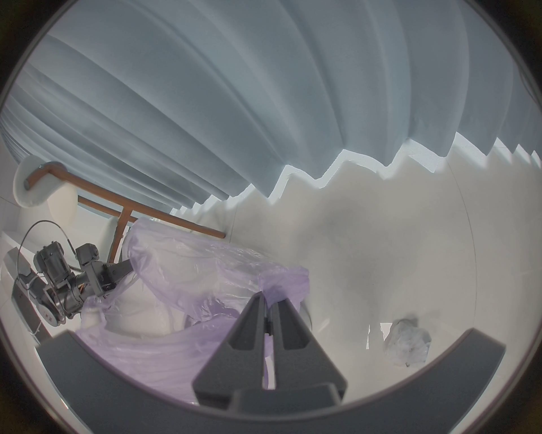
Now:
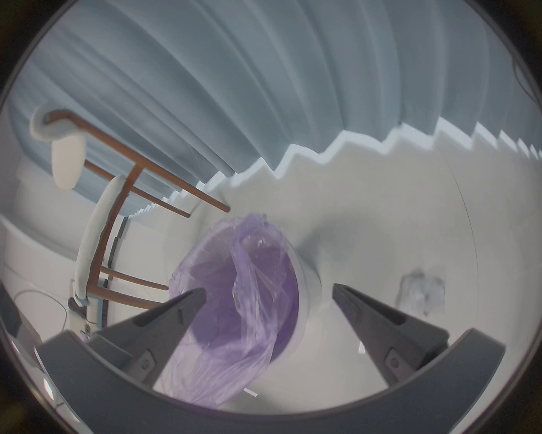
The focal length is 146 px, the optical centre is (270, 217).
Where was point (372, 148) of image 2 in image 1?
[375, 172]
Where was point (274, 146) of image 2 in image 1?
[265, 170]
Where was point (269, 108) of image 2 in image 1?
[256, 131]
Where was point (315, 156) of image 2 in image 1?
[312, 180]
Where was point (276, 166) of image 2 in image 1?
[270, 190]
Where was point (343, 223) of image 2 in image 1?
[339, 262]
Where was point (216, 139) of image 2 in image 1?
[204, 167]
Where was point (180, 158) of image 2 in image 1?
[172, 183]
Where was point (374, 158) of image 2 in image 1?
[377, 183]
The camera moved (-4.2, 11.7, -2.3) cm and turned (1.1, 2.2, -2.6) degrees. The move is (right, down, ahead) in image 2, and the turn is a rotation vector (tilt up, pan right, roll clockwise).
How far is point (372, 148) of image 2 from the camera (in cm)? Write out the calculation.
Match in image 1: (375, 172)
Lens distortion: too large to triangulate
Depth ~ 41.2 cm
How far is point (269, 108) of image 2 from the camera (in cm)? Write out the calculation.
Match in image 1: (256, 131)
Lens distortion: too large to triangulate
Depth ~ 42.4 cm
